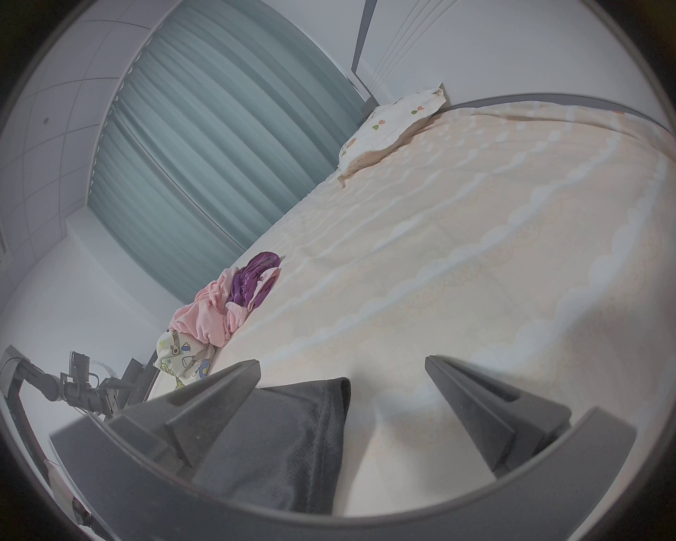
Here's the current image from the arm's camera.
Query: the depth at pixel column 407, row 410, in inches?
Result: 3.1 in
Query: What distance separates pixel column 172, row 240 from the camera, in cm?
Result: 166.5 cm
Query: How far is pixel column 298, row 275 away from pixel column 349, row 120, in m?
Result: 1.445 m
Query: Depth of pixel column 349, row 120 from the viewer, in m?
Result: 1.153 m
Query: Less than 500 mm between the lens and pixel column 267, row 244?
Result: no
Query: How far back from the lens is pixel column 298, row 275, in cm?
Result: 29.7 cm
